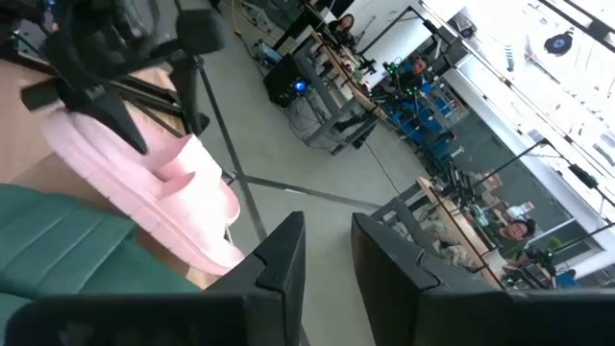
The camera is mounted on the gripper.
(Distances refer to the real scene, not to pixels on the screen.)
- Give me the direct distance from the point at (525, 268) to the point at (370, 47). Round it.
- 11 ft
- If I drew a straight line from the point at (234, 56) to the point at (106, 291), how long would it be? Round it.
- 13 ft
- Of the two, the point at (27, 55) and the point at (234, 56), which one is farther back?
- The point at (234, 56)
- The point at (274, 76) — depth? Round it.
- 12 ft
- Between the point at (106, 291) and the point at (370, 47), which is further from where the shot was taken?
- The point at (370, 47)
